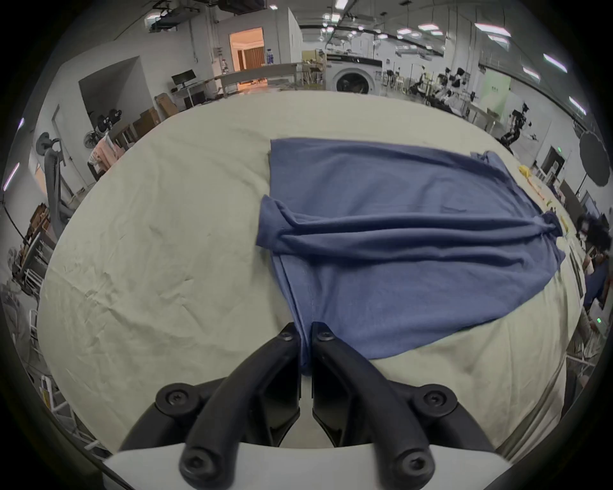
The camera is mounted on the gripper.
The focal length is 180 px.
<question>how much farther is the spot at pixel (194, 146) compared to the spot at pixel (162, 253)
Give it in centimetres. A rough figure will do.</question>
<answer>13</answer>
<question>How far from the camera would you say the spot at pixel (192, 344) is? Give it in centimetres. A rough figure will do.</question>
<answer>11</answer>
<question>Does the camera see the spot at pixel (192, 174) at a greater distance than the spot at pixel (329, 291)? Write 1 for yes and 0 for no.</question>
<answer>1</answer>
